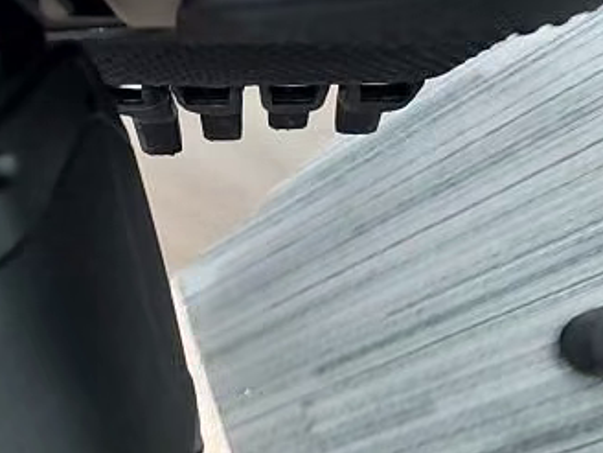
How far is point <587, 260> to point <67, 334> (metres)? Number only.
0.579
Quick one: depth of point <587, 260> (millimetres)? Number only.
550
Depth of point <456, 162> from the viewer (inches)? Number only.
24.5
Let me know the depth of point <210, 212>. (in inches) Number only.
24.7
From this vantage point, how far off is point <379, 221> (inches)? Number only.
25.5
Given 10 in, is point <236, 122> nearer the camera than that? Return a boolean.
True
